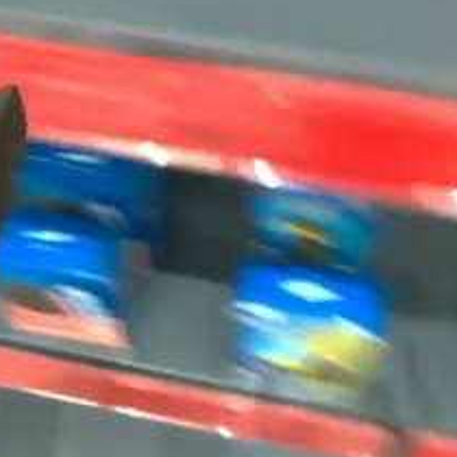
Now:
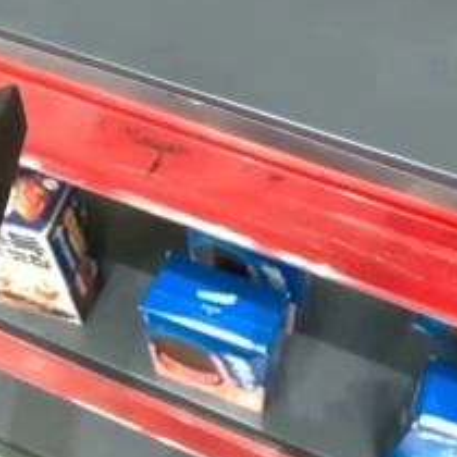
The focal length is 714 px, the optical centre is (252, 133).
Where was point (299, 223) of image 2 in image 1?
[58, 101]
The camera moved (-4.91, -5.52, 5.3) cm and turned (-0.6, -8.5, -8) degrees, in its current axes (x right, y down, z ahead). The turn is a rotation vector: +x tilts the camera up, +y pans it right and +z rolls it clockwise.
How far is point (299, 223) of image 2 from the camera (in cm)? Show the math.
Match in image 1: (58, 101)
Lens distortion: small
Without the rotation = (58, 101) rotated by (0.6, 8.5, 8) degrees = (174, 76)
Parallax in y = 76 − 223 = -147 px
Pixels from centre = 76 − 133 = -57 px
Depth = (focal length × move down − pixels from centre × move ahead) ÷ parallax = (714 × (-5.52) − (-57) × 5.3) ÷ (-147) = (-3941.28 − (-302.1)) ÷ (-147) = -3639.18 ÷ (-147) = 24.8 cm
